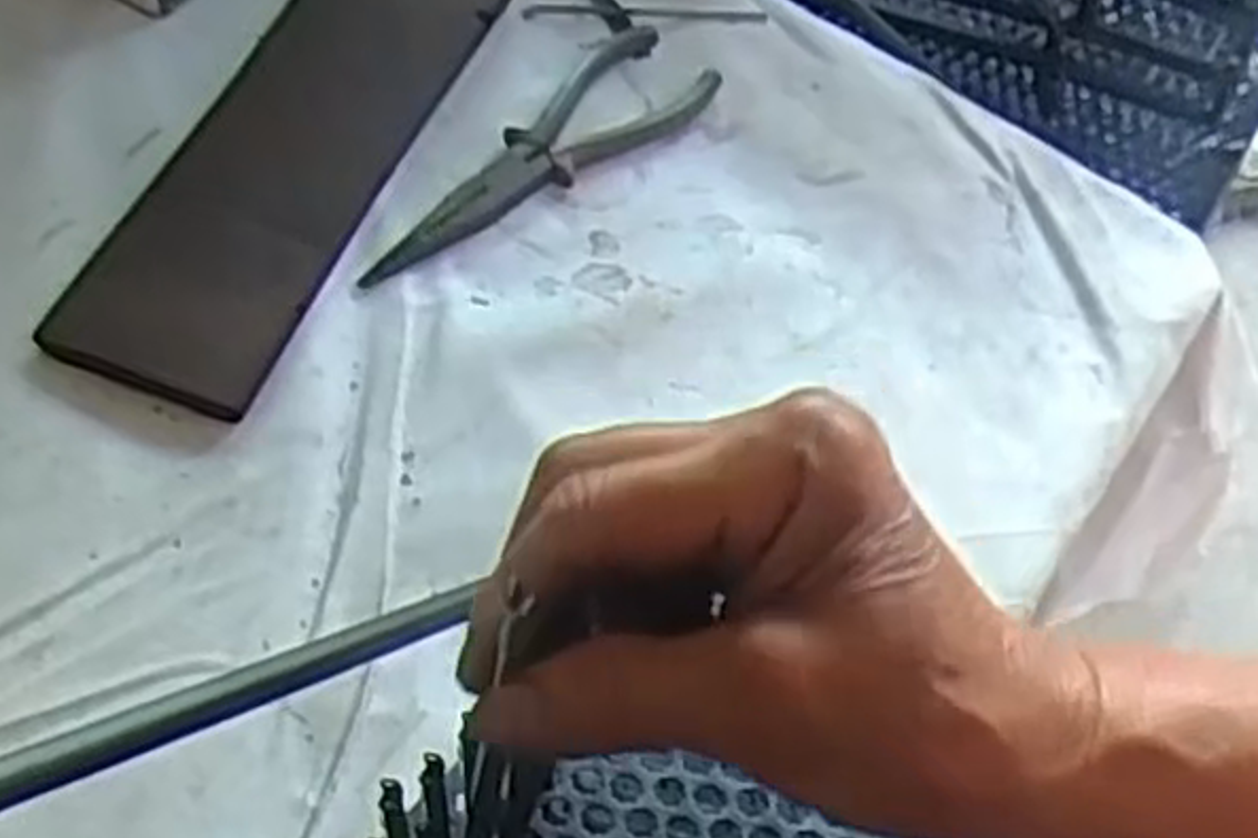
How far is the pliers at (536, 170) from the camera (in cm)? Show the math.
Opposite edges: (364, 273), (718, 88)
Actual span across the view ≈ 16.5 cm
Span in the image = √((718 - 364)² + (273 - 88)²) = 399 px
Focal length ≈ 1450 px
Distance = focal length · actual span / span in the image = 1450 · 16.5 / 399 = 60.0 cm
